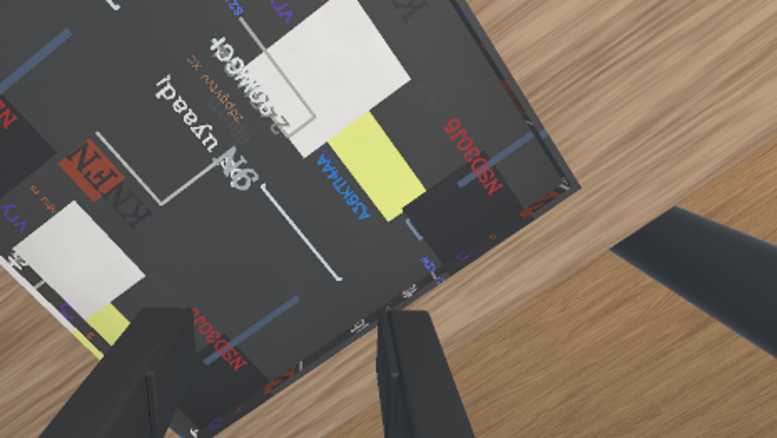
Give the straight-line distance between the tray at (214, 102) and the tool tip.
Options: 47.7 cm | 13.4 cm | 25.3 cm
13.4 cm
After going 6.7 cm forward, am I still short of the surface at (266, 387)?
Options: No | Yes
Yes
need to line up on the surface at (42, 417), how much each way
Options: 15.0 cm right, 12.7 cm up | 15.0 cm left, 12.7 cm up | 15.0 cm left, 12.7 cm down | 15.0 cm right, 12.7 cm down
15.0 cm left, 12.7 cm down
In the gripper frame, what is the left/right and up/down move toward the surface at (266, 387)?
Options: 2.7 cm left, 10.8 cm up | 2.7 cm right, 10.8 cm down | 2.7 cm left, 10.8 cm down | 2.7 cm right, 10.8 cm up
2.7 cm left, 10.8 cm down
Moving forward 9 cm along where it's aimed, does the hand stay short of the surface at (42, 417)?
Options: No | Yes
Yes
